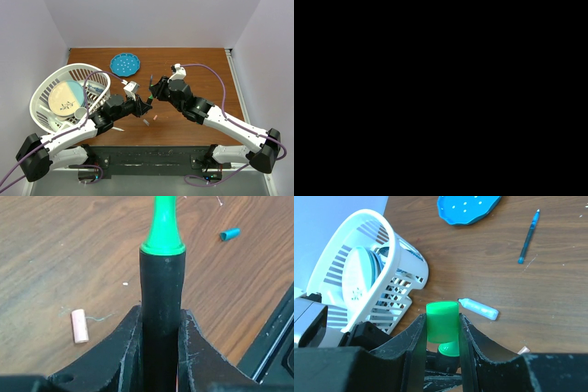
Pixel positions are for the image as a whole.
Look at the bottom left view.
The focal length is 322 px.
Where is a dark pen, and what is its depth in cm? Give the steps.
Location: (160, 310)
Opposite edges: (142, 304), (180, 304)
Span in the image = 180 - 142 = 38 px
Actual span ≈ 1.4 cm
Distance from the camera = focal length × actual span / span in the image = 322 × 1.4 / 38 = 11.9 cm
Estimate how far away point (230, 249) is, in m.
0.456
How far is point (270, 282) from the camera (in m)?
0.476
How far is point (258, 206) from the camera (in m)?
0.528
